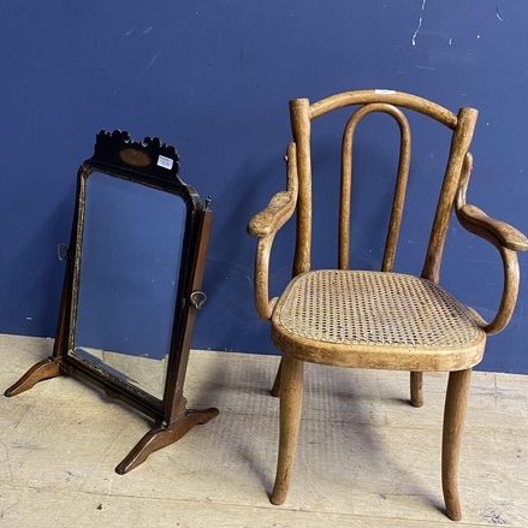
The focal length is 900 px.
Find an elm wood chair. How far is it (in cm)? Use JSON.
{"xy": [378, 296], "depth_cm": 126.3}
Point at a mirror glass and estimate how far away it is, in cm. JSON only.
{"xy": [128, 279], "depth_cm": 140.6}
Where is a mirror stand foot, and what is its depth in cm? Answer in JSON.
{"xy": [164, 437], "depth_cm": 133.5}
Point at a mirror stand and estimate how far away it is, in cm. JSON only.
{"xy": [106, 294], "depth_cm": 143.3}
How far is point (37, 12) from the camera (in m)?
1.406
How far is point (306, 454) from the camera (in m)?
1.355
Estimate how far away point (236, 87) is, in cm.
142.8
